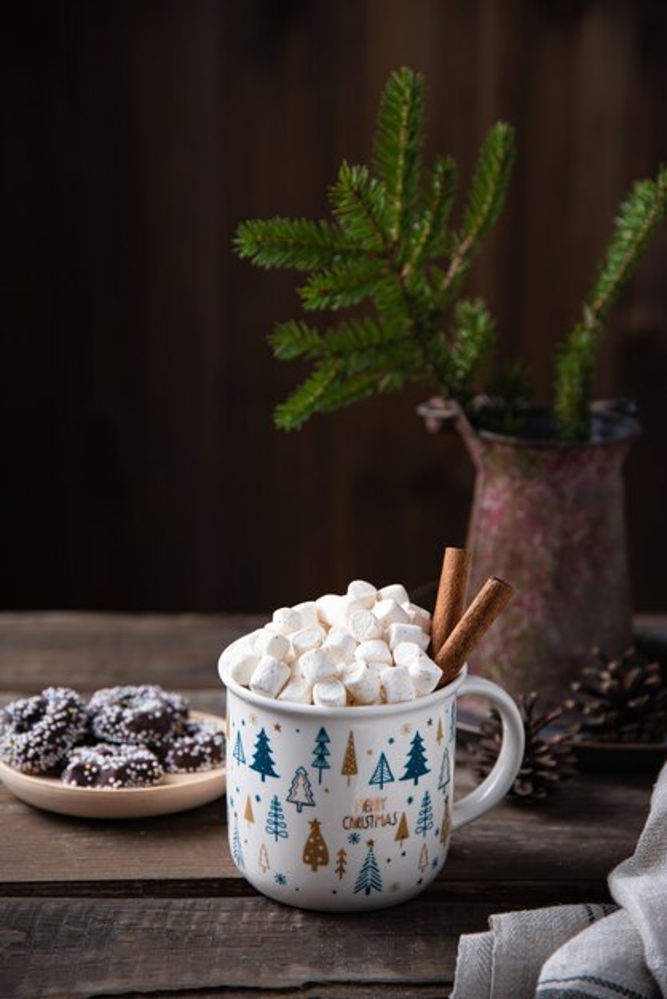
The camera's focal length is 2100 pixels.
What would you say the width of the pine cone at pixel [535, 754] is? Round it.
5 cm
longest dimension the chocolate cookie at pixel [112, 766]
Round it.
5 cm
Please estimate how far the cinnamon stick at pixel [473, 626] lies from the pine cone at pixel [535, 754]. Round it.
12 cm
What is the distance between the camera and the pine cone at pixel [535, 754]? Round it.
102 cm
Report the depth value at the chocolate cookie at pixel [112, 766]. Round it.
99 cm
